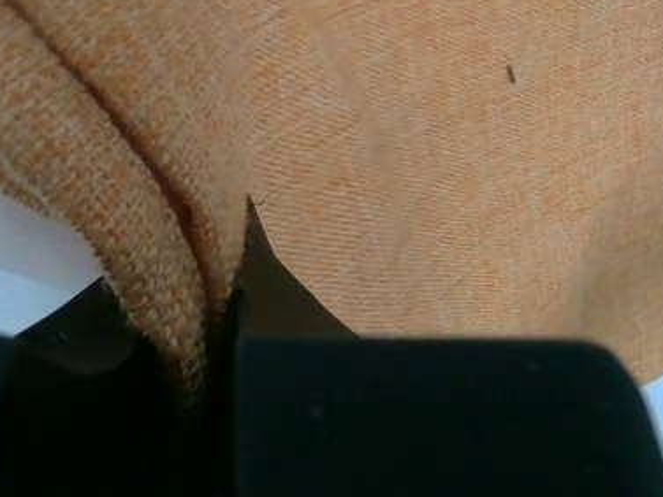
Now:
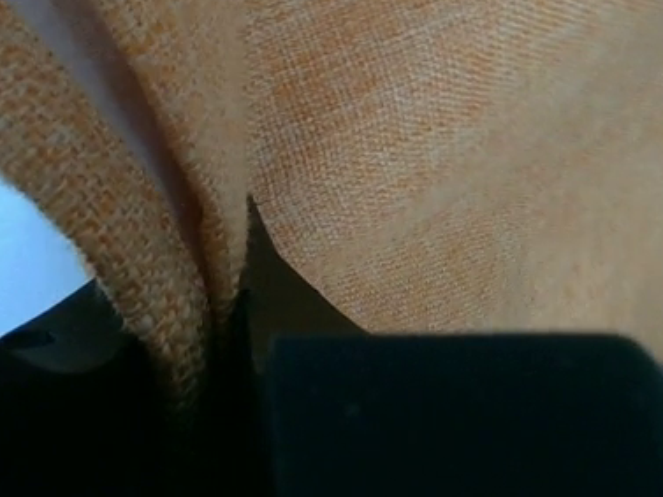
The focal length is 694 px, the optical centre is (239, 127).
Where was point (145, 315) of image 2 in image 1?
on the gripper
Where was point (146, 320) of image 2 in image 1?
on the gripper
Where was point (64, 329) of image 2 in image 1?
on the gripper
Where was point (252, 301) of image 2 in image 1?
on the gripper
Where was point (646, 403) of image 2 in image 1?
on the gripper
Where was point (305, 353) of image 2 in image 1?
on the gripper
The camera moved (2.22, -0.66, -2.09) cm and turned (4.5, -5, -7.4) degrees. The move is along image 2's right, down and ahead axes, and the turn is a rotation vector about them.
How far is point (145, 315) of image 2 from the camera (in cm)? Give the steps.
Match in image 1: it moves with the camera, so can't triangulate
Estimated depth ≈ 8.2 cm
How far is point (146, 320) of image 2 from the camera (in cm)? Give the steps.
Match in image 1: it moves with the camera, so can't triangulate
Estimated depth ≈ 8.1 cm
